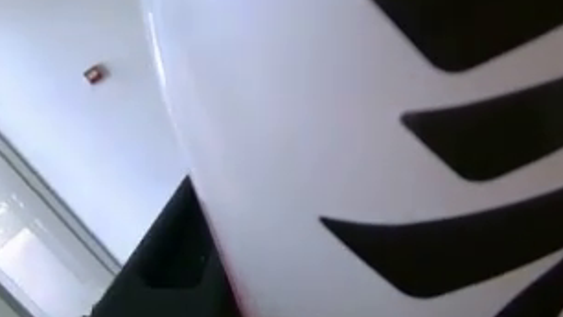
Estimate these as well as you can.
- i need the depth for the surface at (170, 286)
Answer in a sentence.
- The estimated depth of the surface at (170, 286) from the camera is 86 millimetres.
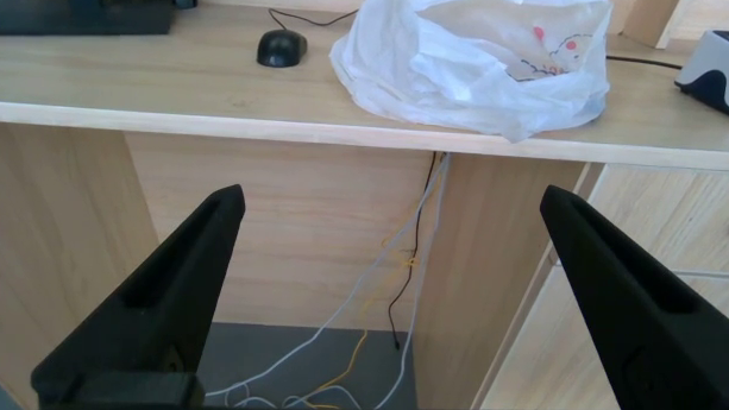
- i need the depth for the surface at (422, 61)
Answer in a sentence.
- The estimated depth of the surface at (422, 61) from the camera is 262 millimetres.
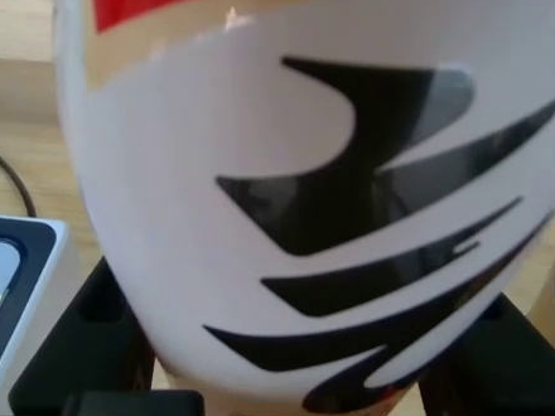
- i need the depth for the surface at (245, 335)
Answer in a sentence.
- The estimated depth of the surface at (245, 335) from the camera is 64 millimetres.
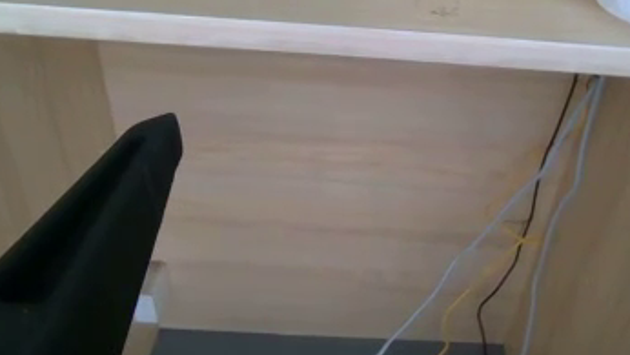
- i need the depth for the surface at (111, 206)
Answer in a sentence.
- The estimated depth of the surface at (111, 206) from the camera is 102 millimetres.
